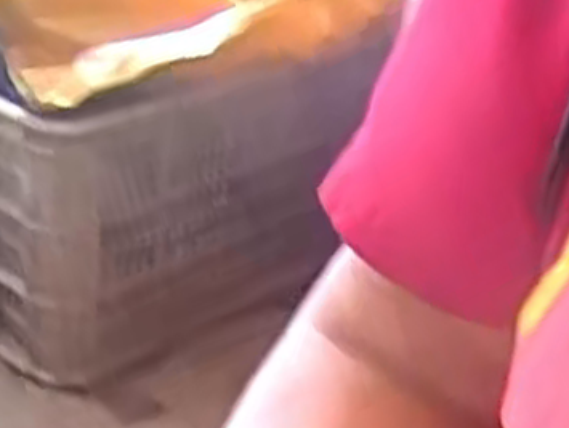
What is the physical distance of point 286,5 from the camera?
113.3 cm

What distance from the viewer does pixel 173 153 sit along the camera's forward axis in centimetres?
115.4

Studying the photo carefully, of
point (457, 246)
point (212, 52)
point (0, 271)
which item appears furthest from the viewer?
point (0, 271)

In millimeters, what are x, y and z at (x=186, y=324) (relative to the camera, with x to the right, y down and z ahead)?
(-100, 113, 1273)

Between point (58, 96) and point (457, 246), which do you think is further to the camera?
point (58, 96)

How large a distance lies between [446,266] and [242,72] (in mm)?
855

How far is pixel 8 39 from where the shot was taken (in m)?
1.323

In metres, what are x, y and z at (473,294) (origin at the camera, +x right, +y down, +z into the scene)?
(0.047, 0.020, 0.306)

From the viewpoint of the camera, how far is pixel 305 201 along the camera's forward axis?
1.272m

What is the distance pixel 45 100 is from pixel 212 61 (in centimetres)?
16.7

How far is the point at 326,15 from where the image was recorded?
1.191 metres

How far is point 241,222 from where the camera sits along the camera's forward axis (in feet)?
4.114

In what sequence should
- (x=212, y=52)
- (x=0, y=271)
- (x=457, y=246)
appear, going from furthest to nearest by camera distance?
1. (x=0, y=271)
2. (x=212, y=52)
3. (x=457, y=246)

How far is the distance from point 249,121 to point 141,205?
131 millimetres

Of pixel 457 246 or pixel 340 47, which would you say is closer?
pixel 457 246

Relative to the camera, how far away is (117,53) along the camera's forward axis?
1087 millimetres

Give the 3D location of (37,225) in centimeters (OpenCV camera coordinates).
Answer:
(-23.0, 1.0, 115.9)

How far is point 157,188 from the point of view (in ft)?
3.853

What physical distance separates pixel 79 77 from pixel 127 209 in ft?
0.456

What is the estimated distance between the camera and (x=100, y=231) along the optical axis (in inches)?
46.15

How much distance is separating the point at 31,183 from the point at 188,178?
0.487 ft

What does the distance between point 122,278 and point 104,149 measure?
16.0cm
